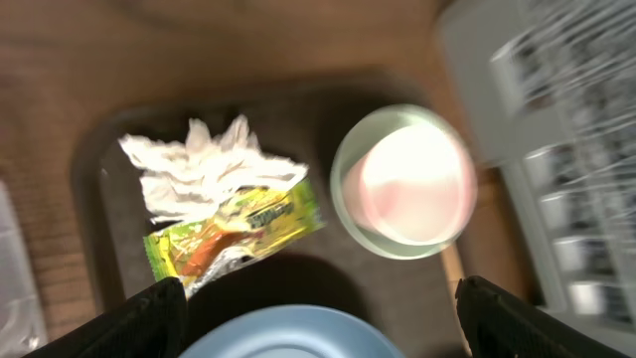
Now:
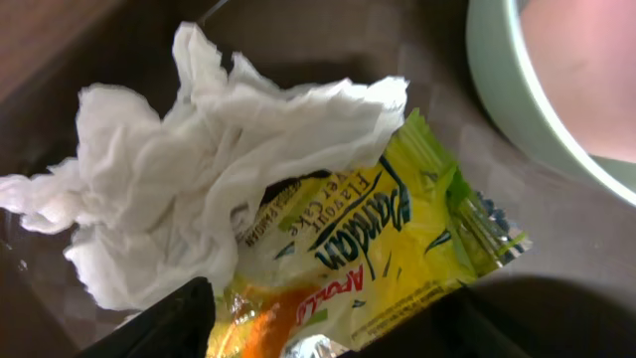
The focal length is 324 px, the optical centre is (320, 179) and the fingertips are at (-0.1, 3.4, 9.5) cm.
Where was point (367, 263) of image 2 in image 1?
[267, 228]
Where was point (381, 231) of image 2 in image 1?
[278, 216]
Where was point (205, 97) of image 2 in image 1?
[238, 144]
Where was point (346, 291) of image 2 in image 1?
[254, 237]
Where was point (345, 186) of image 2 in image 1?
[268, 197]
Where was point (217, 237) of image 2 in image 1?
[214, 198]
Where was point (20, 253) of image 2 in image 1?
[105, 166]
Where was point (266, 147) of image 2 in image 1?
[250, 170]
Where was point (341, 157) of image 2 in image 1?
[276, 184]
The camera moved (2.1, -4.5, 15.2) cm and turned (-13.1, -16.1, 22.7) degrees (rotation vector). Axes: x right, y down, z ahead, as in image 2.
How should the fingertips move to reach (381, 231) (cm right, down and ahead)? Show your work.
In image 1: (278, 216)
Lens distortion: small
Without the rotation = (278, 216) rotated by (13.1, 16.1, -22.7) degrees = (371, 138)
Shift in y = 138 - 231 = -93 px
Pixels from centre = 138 - 179 = -41 px
Depth = (focal length × move down - pixels from centre × move ahead) / shift = (324 × (-4.5) - (-41) × 15.2) / (-93) = (-1458 - (-623.2)) / (-93) = -834.8 / (-93) = 9.0 cm
Right of the camera = (x - centre x) × depth / focal length = (381 - 320) × 9.0 / 324 = 1.7 cm
Down from the camera = (y - centre y) × depth / focal length = (231 - 179) × 9.0 / 324 = 1.4 cm
Offset = (right, down, depth) - fingertips = (1.7, 1.4, 9.0) - (-0.1, 3.4, 9.5) = (1.8, -2.0, -0.5) cm
Would the fingertips close on that exact spot? no
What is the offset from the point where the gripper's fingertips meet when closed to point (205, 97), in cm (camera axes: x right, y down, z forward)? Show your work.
In image 1: (238, 144)
Lens distortion: small
Without the rotation = (238, 144) rotated by (13.1, 16.1, -22.7) degrees = (306, 88)
Shift in x = 306 - 205 = 101 px
Pixels from centre = 306 - 320 = -14 px
Depth = (focal length × move right - pixels from centre × move ahead) / shift = (324 × 2.1 - (-14) × 15.2) / 101 = (680.4 - (-212.8)) / 101 = 893.2 / 101 = 8.8 cm
Right of the camera = (x - centre x) × depth / focal length = (205 - 320) × 8.8 / 324 = -3.1 cm
Down from the camera = (y - centre y) × depth / focal length = (97 - 179) × 8.8 / 324 = -2.2 cm
Offset = (right, down, depth) - fingertips = (-3.1, -2.2, 8.8) - (-0.1, 3.4, 9.5) = (-3.0, -5.6, -0.7) cm
Would the fingertips close on that exact spot? no
